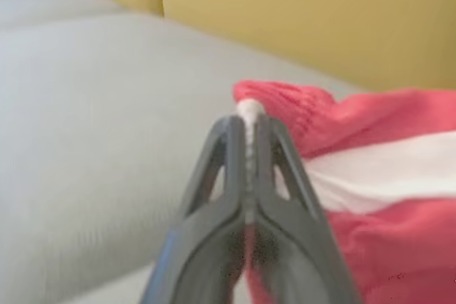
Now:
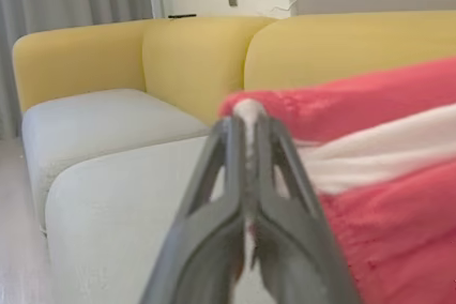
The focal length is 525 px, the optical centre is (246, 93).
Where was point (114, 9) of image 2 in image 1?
out of view
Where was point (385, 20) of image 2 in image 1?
out of view
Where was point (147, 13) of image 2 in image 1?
out of view
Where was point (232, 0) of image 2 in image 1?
out of view
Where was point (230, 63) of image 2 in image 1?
out of view
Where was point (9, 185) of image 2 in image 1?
out of view
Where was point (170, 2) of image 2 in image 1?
out of view
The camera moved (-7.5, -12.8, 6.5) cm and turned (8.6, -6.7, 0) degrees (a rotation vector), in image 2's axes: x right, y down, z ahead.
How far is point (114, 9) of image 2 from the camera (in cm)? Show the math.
Same point in image 1: out of view, so can't triangulate
Depth ≈ 347.0 cm
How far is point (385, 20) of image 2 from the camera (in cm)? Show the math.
Same point in image 1: out of view, so can't triangulate
Depth ≈ 108.5 cm
